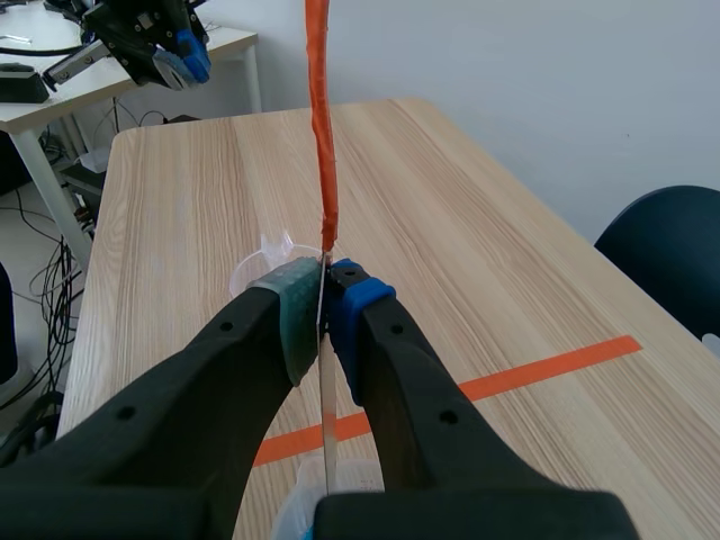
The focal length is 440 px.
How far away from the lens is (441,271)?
20.25 inches

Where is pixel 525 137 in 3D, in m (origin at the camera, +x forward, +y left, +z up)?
(1.025, -0.371, 0.304)

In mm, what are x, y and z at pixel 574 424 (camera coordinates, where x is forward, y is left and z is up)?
(371, -176, -133)

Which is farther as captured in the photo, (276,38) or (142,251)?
(276,38)

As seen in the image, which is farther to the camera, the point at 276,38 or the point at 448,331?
the point at 276,38

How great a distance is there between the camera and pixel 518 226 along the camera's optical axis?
22.85 inches

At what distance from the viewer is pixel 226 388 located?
3.17 inches

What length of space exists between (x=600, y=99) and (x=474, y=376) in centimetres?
76.2

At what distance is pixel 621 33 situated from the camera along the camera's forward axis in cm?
81.5

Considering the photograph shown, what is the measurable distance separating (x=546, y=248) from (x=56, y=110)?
0.933 m

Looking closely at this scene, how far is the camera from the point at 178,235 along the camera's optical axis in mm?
560

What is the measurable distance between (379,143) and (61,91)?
2.247ft

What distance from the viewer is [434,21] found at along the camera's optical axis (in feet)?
3.239

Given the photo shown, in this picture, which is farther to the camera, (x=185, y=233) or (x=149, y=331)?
(x=185, y=233)

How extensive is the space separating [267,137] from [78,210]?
75.7cm

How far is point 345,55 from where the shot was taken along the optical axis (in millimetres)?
1150

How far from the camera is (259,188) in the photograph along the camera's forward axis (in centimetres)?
64.2

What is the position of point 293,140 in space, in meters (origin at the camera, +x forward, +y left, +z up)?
(0.759, 0.128, 0.220)

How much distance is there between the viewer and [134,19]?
31.7cm

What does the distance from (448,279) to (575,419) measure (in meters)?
0.194

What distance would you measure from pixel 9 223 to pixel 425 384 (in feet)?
7.267

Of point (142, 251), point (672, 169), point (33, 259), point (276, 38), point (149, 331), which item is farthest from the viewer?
point (33, 259)

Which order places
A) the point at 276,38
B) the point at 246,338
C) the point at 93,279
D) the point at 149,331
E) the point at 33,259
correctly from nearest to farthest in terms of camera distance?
the point at 246,338 < the point at 149,331 < the point at 93,279 < the point at 276,38 < the point at 33,259
